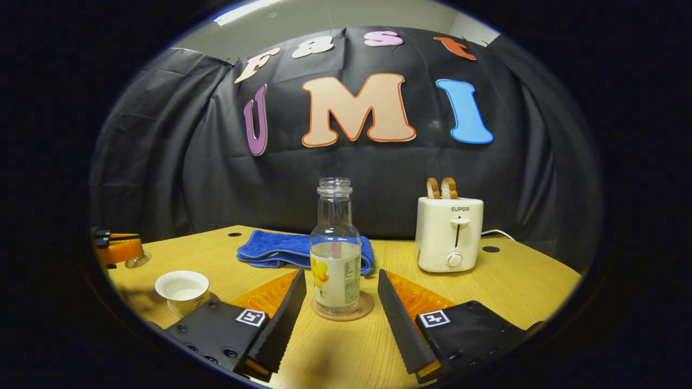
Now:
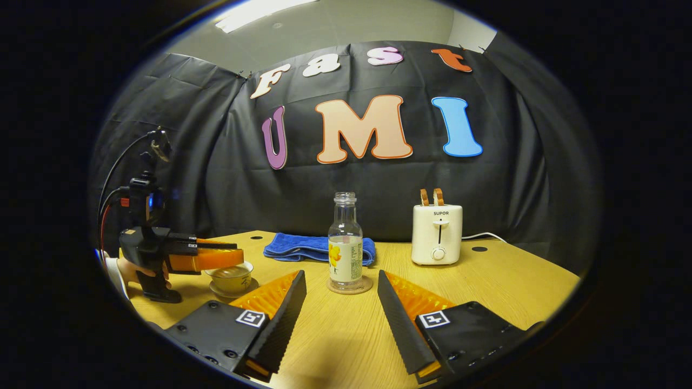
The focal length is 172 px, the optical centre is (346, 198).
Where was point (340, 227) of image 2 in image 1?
[329, 231]
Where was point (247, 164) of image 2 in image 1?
[227, 151]
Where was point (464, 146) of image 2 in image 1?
[473, 132]
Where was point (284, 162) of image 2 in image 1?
[265, 147]
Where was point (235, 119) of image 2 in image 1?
[217, 104]
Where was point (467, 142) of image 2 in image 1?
[477, 128]
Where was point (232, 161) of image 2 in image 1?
[211, 149]
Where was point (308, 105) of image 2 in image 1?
[295, 84]
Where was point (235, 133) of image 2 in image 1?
[215, 119]
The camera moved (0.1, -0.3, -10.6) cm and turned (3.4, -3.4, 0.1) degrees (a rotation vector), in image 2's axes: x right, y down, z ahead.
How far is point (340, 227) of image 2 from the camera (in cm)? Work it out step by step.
In image 1: (329, 231)
Lens distortion: small
Corrected for the turn = (329, 231) rotated by (-3.4, 3.4, -0.1) degrees = (339, 242)
Disparity in y = 242 − 227 = 15 px
Pixels from centre = 242 − 198 = 44 px
Depth = (focal length × move down − pixels from centre × move ahead) / disparity = (172 × (-0.3) − 44 × (-10.6)) / 15 = (-51.6 − (-466.4)) / 15 = 414.8 / 15 = 27.7 cm
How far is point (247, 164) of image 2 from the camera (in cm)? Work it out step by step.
In image 1: (227, 151)
Lens distortion: too large to triangulate
Depth by eye ≈ 82.0 cm
